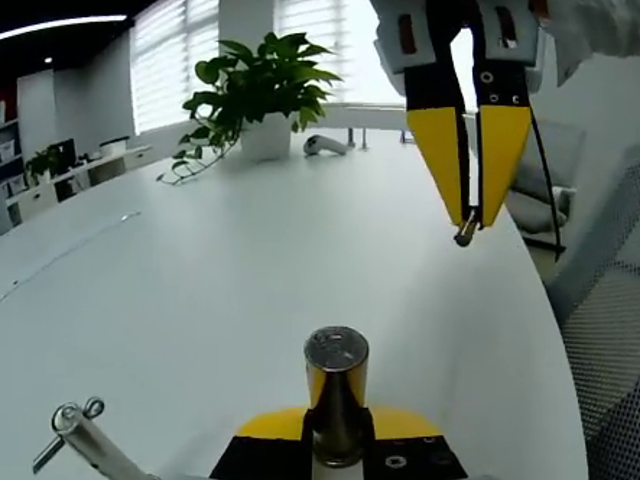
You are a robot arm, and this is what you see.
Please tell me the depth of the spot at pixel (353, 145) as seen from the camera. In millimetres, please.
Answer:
965 millimetres
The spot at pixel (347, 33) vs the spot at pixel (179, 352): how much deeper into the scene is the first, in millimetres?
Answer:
1826 millimetres
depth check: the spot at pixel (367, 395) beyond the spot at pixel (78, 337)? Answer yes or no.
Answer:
no
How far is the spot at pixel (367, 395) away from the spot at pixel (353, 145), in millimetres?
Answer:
920 millimetres
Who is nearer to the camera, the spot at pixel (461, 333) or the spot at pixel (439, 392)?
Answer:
the spot at pixel (439, 392)
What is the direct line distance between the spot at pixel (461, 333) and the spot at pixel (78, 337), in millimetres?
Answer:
282 millimetres
